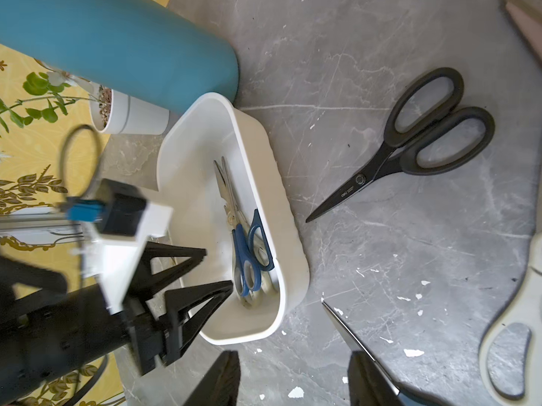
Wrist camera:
the black scissors at pixel (x=441, y=120) relative offset (hand frame): right by 0.120 meters, then up by 0.066 meters, then forward by 0.148 meters
pre-approach end effector alignment for the blue vase: left by 0.146 meters, then up by 0.121 meters
the slim dark-blue-handled steel scissors at pixel (x=414, y=402) lateral side relative to the gripper: right
the blue vase depth: 0.215 meters
